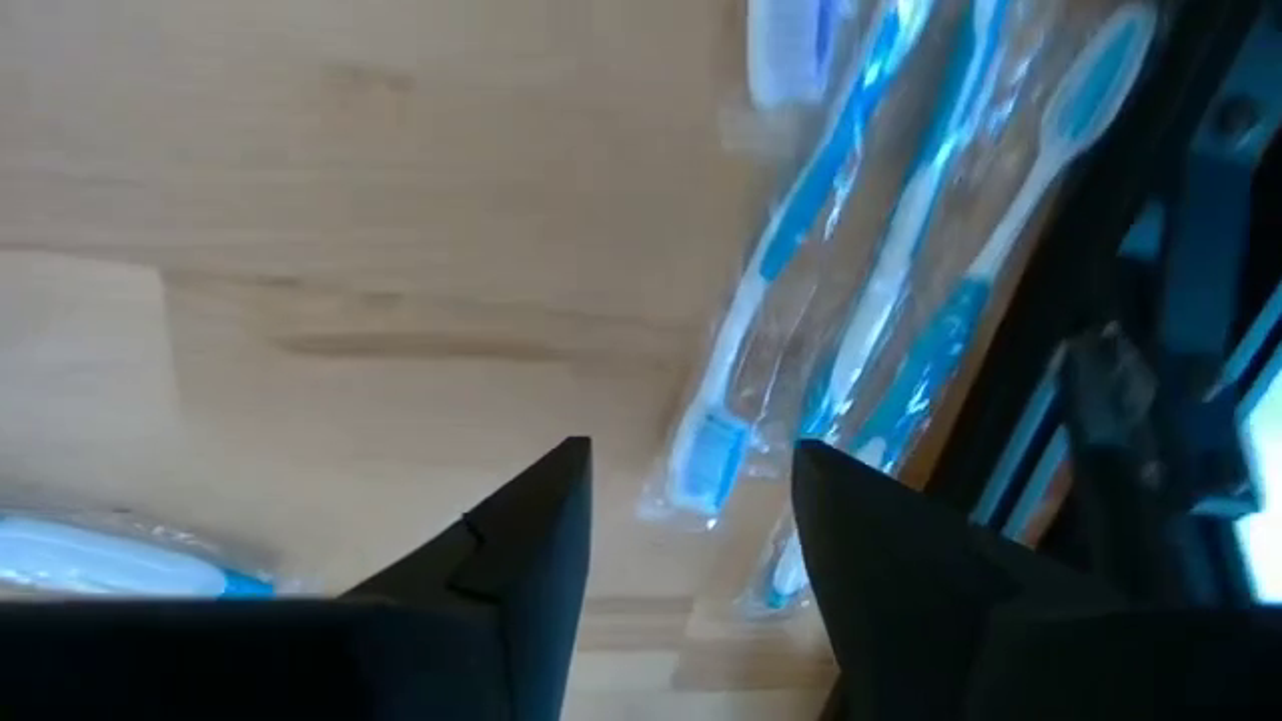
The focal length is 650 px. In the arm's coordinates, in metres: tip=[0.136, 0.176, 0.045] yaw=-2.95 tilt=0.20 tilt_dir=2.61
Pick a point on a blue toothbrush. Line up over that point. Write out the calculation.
Blue toothbrush: pixel (710, 441)
Spot straight below the gripper: (644, 316)
Gap right in the picture: about 0.019 m
Gap up in the picture: about -0.039 m
Picture right, in the arm's axes = (cos(yaw), sin(yaw)) = (cos(-2.95), sin(-2.95)) = (-0.982, -0.190)
Picture up, in the arm's axes = (-sin(yaw), cos(yaw)) = (0.190, -0.982)
Move = gap right * picture right + gap up * picture up = 0.019 * (-0.982, -0.190) + (-0.039) * (0.190, -0.982) = (-0.026, 0.035) m
Goal = tip + move = (0.136, 0.176) + (-0.026, 0.035) = (0.110, 0.211) m
Length of the move = sqrt((-0.026)^2 + 0.035^2) = 0.044 m
Lined up before the move (within 0.02 m)? 0.044 >= 0.02, so no
